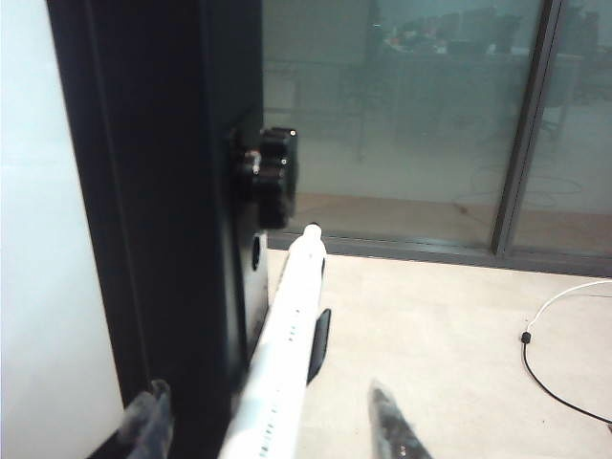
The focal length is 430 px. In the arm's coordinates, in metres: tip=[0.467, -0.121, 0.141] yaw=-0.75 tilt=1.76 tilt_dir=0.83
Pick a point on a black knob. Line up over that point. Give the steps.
Black knob: at (269, 171)
Going straight down, the gripper lands at: (270, 397)
Error right in the picture ~ -0.003 m
Error up in the picture ~ 0.009 m
Picture right, in the arm's axes = (cos(yaw), sin(yaw)) = (cos(-0.75), sin(-0.75)) = (0.732, -0.682)
Picture up, in the arm's axes = (-sin(yaw), cos(yaw)) = (0.682, 0.732)
Move = error right * picture right + error up * picture up = -0.003 * (0.732, -0.682) + 0.009 * (0.682, 0.732) = (0.004, 0.009) m
New position = tip + move = (0.467, -0.121) + (0.004, 0.009) = (0.471, -0.112) m
Distance to move = sqrt(0.004**2 + 0.009**2) = 0.010 m
Lined up before moving (within 0.02 m)? 0.010 < 0.02, so yes
